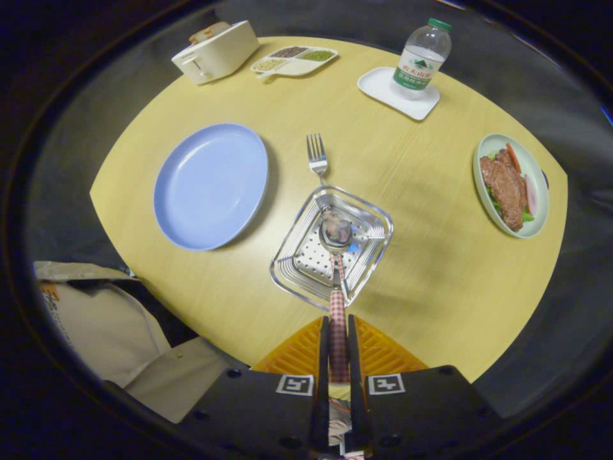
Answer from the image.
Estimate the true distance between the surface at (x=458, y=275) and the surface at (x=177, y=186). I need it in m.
Estimated: 0.482 m.
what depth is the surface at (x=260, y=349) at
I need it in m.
It's about 0.278 m away.
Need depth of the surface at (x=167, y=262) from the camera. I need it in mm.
The camera is 317 mm from the surface at (x=167, y=262).
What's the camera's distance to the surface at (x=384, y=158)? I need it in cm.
About 27.2 cm.
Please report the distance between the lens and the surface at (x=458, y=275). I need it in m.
Around 0.240 m.
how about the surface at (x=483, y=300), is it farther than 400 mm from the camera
No
